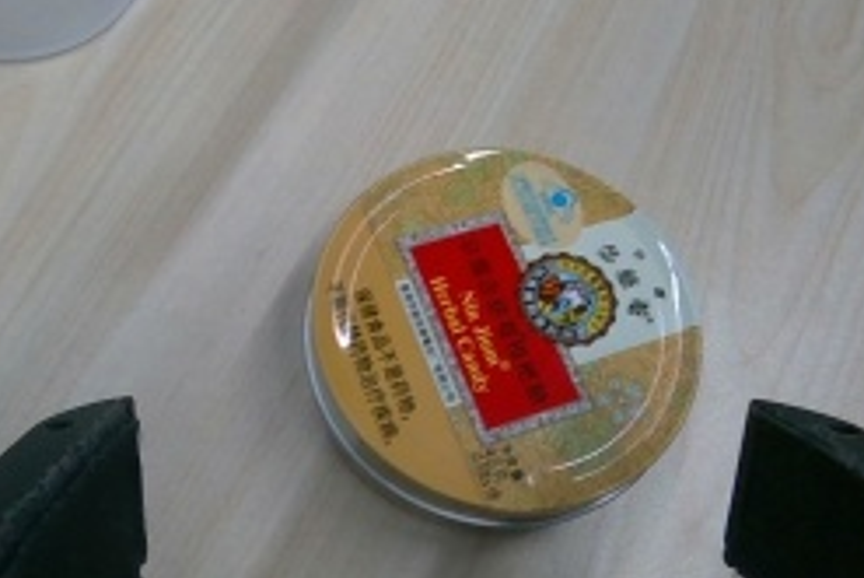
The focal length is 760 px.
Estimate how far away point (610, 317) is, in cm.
13.5
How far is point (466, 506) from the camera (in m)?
0.12
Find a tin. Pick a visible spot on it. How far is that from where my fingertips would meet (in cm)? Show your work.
Where the fingertips would meet: pixel (435, 443), depth ≈ 11.4 cm
Tin: pixel (505, 334), depth ≈ 13.2 cm
Ahead = object depth - fingertip depth = 13.2 - 11.4 = 1.8 cm
Right of the fingertips ≈ 1.4 cm
Down from the fingertips ≈ -1.8 cm
Straight-line distance = sqrt(ahead^2 + right^2 + down^2) = sqrt(1.8^2 + 1.4^2 + (-1.8)^2) = 2.9 cm
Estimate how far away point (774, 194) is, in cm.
17.7
